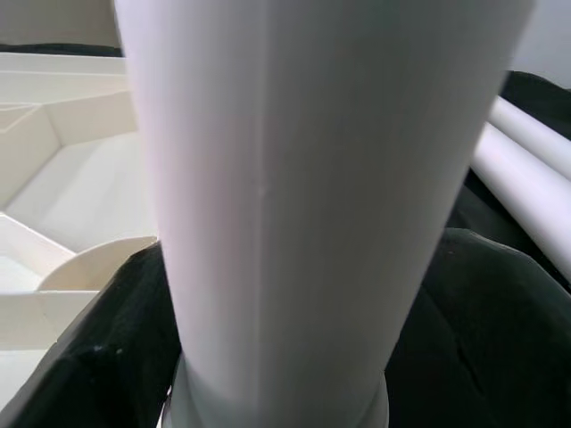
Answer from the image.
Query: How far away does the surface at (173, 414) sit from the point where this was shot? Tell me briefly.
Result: Roughly 64 mm.
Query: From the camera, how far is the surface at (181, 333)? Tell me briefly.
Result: About 62 mm.
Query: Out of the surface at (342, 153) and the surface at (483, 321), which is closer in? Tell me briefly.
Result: The surface at (342, 153) is in front.
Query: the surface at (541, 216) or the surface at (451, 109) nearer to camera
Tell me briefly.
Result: The surface at (451, 109) is in front.
